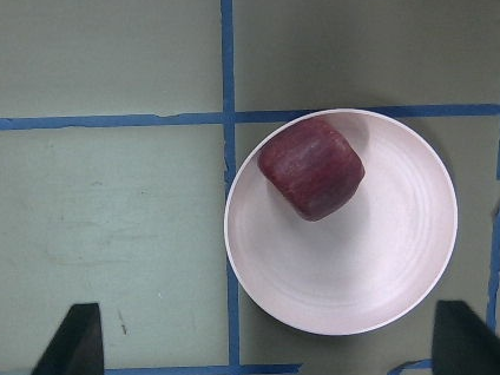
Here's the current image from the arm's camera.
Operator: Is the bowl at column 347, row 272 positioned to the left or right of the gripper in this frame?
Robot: right
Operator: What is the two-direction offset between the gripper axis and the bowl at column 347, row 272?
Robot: 90 mm to the right, 111 mm down
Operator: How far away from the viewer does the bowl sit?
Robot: 497 mm
